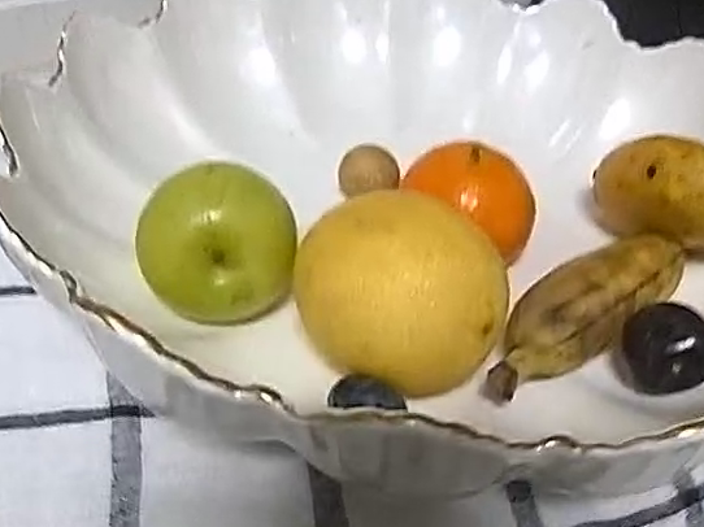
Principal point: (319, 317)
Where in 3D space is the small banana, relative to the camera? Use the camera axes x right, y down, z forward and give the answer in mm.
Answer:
76, -12, 229
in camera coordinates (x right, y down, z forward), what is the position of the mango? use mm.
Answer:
117, -48, 245
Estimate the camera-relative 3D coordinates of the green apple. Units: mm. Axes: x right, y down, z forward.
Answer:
-33, -27, 224
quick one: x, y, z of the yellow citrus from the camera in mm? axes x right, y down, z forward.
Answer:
17, -12, 204
